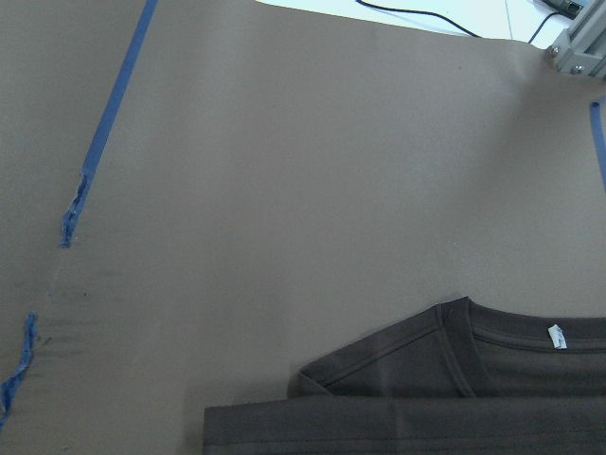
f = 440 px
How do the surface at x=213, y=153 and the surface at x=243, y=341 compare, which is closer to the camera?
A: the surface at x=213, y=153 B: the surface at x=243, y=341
B

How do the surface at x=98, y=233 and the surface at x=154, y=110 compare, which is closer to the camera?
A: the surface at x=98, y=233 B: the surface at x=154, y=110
A

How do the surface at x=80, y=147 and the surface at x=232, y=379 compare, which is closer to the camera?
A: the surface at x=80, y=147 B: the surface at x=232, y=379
B

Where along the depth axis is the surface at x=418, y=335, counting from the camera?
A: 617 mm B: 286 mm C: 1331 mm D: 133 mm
B

